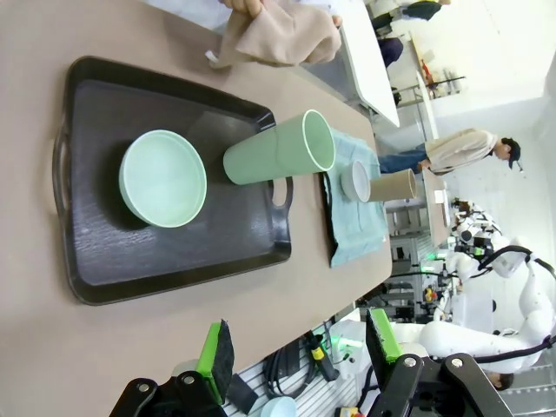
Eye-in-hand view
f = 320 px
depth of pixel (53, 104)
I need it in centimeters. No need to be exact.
Approximately 29 centimeters.
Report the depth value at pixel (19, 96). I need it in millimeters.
Approximately 249 millimeters.
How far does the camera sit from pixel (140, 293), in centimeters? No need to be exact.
Approximately 37 centimeters.
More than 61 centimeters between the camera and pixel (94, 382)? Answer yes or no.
No.
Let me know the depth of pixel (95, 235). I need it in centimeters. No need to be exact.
Approximately 33 centimeters.
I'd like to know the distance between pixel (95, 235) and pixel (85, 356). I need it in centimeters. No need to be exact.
Approximately 15 centimeters.
